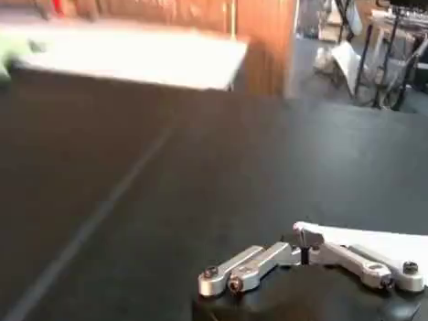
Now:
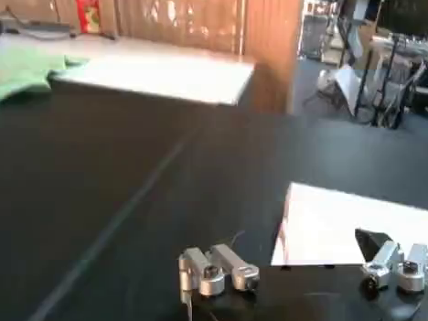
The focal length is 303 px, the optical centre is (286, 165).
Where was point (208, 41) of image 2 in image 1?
[197, 20]
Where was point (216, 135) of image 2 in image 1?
[203, 126]
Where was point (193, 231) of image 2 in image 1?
[171, 253]
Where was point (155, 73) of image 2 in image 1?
[136, 56]
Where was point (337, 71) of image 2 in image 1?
[336, 49]
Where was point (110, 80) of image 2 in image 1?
[84, 65]
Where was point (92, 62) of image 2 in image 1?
[66, 46]
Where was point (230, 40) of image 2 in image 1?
[221, 19]
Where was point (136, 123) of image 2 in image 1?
[110, 116]
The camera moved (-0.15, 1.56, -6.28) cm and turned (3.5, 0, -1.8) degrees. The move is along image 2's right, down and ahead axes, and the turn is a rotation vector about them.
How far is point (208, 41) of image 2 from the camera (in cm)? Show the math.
Same point in image 1: (197, 20)
Lens distortion: small
Corrected for the turn = (197, 20) rotated by (-3.5, 0, 1.8) degrees = (204, 40)
Disparity in x = 204 − 208 = -4 px, too small to triangulate
Estimated depth ≈ 117.6 cm
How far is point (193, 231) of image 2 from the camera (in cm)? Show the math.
Same point in image 1: (171, 253)
Lens distortion: small
Corrected for the turn = (171, 253) rotated by (-3.5, 0, 1.8) degrees = (166, 270)
Disparity in y = 270 − 231 = 39 px
Pixels from centre = 270 − 165 = 105 px
Depth = (focal length × move down − pixels from centre × move ahead) / disparity = (303 × 1.56 − 105 × (-6.28)) / 39 = (472.68 − (-659.4)) / 39 = 1132.08 / 39 = 29.0 cm
